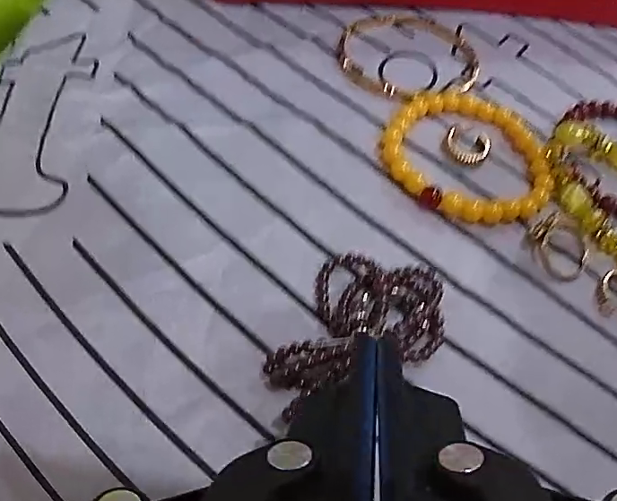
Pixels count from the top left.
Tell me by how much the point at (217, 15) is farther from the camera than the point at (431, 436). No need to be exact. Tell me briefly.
The point at (217, 15) is farther by 144 mm.

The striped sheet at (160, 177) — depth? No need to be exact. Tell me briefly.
184 mm from the camera.

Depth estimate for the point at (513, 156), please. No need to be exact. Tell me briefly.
About 202 mm from the camera.

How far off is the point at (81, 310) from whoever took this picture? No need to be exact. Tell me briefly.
Roughly 158 mm from the viewpoint.

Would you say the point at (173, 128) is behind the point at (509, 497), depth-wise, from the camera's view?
yes

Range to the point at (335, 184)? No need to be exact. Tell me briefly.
188 mm or so.

